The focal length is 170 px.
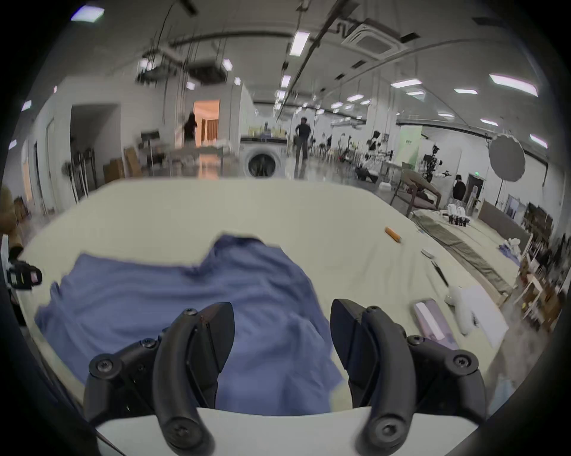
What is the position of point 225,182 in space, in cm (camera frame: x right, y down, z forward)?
(-34.1, -26.2, 89.0)

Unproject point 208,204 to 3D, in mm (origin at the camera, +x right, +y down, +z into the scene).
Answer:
(-296, -90, 600)

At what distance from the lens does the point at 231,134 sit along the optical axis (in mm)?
5668

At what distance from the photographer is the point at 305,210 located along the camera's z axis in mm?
627

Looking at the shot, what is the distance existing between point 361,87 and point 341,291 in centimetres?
886.5

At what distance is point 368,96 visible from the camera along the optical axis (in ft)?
17.902

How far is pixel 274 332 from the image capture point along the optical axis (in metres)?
0.221

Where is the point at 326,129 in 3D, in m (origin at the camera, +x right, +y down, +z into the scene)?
(1.903, -4.695, 6.980)

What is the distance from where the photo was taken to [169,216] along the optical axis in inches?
19.48

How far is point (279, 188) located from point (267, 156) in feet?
4.481

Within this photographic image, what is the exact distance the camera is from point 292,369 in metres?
0.180

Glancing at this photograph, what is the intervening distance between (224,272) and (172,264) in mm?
126

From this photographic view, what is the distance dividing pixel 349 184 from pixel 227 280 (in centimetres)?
398.4

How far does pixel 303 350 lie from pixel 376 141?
199.97 inches

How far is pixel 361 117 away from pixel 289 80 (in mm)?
3945

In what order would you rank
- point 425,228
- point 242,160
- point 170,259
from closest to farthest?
point 170,259, point 425,228, point 242,160

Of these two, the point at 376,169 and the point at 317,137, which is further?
the point at 317,137

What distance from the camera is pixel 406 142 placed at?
3.875 m

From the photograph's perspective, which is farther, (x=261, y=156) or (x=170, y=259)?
(x=261, y=156)

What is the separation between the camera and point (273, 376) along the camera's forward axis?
169 mm

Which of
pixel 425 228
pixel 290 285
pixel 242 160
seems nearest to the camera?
pixel 290 285

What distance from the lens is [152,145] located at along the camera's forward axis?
397.2 cm

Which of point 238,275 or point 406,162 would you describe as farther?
point 406,162
